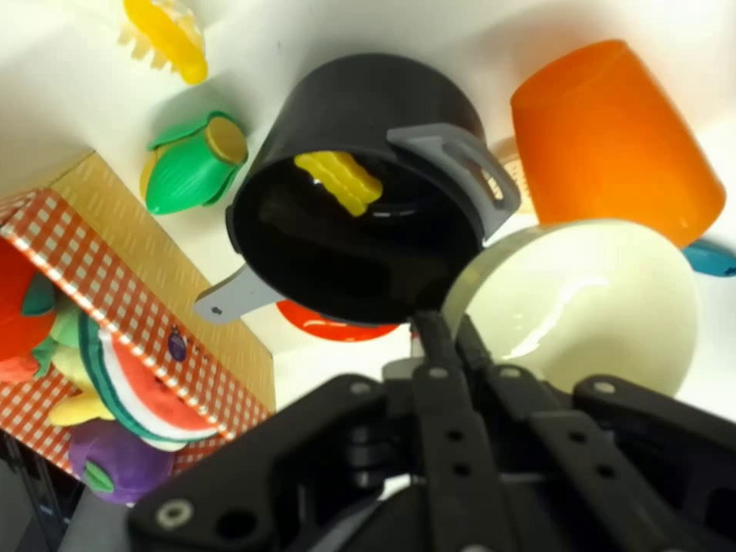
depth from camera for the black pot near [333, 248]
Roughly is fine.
32 cm
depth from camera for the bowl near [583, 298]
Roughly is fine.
20 cm
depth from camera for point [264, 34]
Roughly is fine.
28 cm
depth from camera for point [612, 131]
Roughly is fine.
23 cm
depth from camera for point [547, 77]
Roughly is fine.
26 cm
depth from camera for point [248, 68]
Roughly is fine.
29 cm
